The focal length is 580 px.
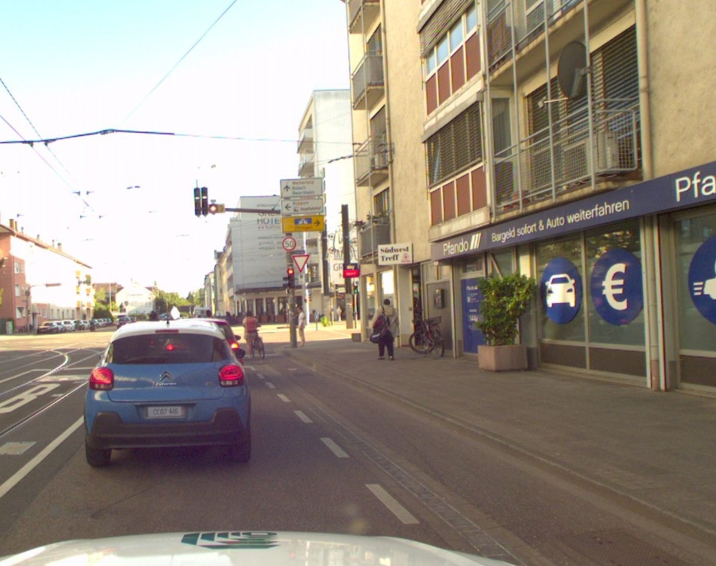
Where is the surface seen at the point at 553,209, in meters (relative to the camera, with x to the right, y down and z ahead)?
(3.09, -1.18, 10.90)

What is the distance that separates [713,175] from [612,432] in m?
3.34

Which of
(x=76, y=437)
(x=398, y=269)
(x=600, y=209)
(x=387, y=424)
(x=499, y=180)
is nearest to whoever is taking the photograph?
(x=76, y=437)

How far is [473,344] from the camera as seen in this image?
593 inches

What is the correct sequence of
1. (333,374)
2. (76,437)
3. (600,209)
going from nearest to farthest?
(76,437), (600,209), (333,374)

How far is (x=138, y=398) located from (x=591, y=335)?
27.0ft

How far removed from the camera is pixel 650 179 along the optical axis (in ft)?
29.2

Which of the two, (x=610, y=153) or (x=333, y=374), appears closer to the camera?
(x=610, y=153)

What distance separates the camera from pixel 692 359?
9.12m

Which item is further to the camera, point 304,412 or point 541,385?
point 541,385

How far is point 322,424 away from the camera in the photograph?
804cm

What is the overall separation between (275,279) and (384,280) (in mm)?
53353

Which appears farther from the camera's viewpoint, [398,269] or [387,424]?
[398,269]

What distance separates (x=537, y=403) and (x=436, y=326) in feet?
24.8

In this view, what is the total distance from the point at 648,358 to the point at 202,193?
56.1ft

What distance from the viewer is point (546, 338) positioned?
40.2 ft

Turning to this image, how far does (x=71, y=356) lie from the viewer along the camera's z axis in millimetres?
20405

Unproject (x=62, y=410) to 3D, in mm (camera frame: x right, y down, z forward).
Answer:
(-4755, 2029, 8509)

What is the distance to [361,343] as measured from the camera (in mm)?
22603

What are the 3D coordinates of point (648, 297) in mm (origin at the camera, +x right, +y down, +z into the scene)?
(3935, 227, 9516)

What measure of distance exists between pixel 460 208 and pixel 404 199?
5156mm

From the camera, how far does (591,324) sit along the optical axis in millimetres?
11031

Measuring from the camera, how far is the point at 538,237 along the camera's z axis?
12.4 meters
